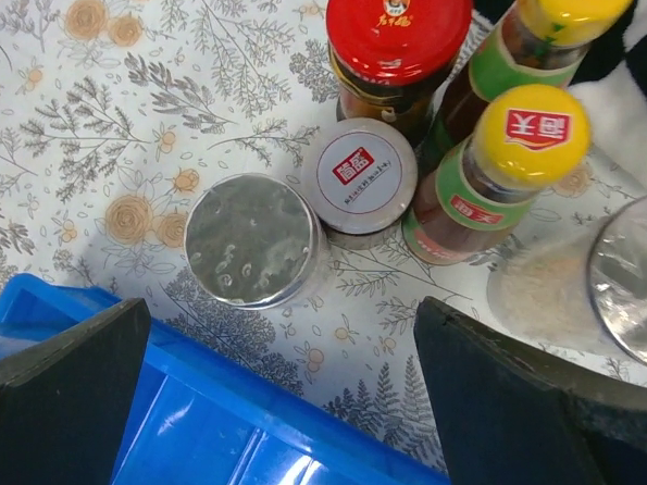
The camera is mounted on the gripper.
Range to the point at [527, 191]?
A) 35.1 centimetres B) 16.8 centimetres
B)
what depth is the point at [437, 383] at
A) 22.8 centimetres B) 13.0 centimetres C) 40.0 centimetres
B)
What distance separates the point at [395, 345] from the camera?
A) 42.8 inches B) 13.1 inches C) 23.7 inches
B)
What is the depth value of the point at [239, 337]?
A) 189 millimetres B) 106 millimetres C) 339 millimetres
C)
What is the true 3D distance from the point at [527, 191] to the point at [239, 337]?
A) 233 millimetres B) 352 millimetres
A)
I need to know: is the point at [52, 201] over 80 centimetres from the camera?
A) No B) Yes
A)
